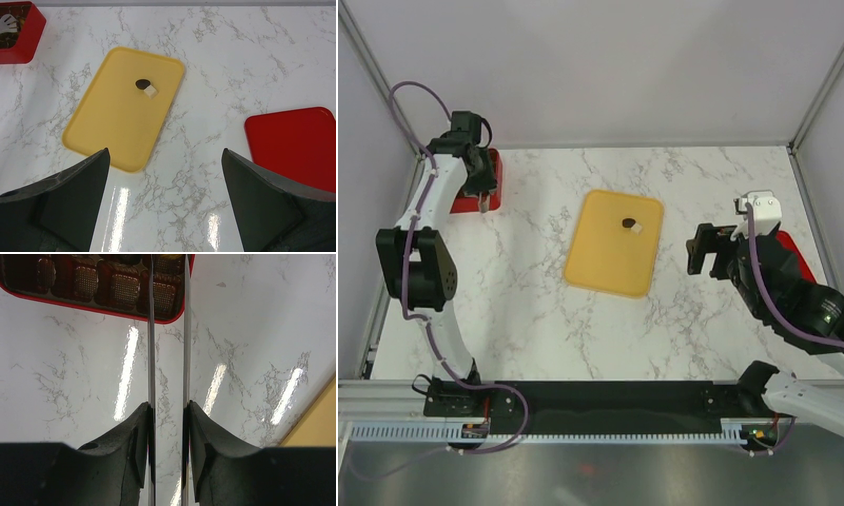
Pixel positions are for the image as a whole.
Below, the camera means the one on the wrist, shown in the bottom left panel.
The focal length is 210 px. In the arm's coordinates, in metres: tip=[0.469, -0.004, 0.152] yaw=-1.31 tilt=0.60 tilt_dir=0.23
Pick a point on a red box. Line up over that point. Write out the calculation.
Red box: pixel (78, 302)
Spot straight below the gripper: (168, 366)
Error right in the image ≈ -0.089 m
Error up in the image ≈ 0.079 m
Image right, in the arm's axes = (cos(yaw), sin(yaw)) = (cos(-1.31), sin(-1.31)) = (0.258, -0.966)
Image up, in the arm's axes = (-sin(yaw), cos(yaw)) = (0.966, 0.258)
Move = error right · image right + error up · image up = -0.089 · (0.258, -0.966) + 0.079 · (0.966, 0.258) = (0.053, 0.106) m
Goal = tip + move = (0.469, -0.004) + (0.053, 0.106) = (0.522, 0.102) m
Length of the move = √(0.053² + 0.106²) = 0.119 m
Lined up to begin with (within 0.02 m)? 0.119 ≥ 0.02, so no
